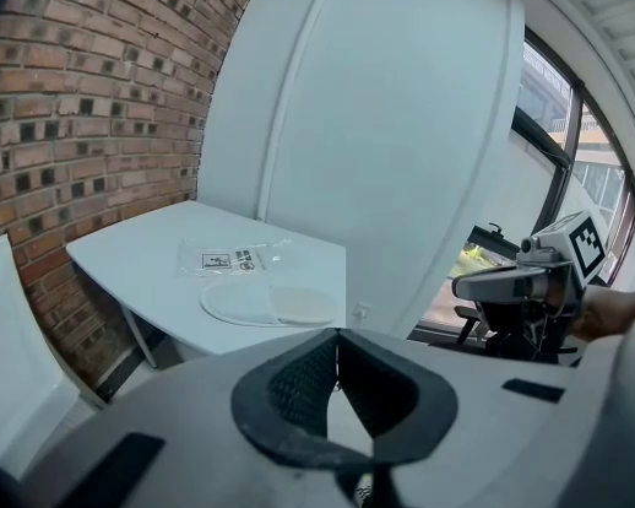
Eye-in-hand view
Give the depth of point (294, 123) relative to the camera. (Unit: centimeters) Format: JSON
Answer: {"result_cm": 70.1}
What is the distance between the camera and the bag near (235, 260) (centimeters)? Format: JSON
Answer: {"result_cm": 52.4}
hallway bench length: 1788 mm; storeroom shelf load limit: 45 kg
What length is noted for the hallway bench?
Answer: 1788 mm
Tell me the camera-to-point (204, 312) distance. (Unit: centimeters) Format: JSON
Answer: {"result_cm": 34.1}
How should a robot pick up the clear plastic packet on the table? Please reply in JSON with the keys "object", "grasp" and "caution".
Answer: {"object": "clear plastic packet", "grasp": "pinch a loose edge or fold gently from above", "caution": "the thin plastic can slip or crumple, so close slowly and lift smoothly"}
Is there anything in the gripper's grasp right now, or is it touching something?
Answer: The gripper isn't holding or touching anything.
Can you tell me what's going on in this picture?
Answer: A gripper with dark jaws faces a white table with a clear plastic packet and a flat whitish item on it, beside a brick wall and a large white panel, with another device bearing a black-and-white marker near the windows on the right.
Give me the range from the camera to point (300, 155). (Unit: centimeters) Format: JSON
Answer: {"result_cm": 75.4}
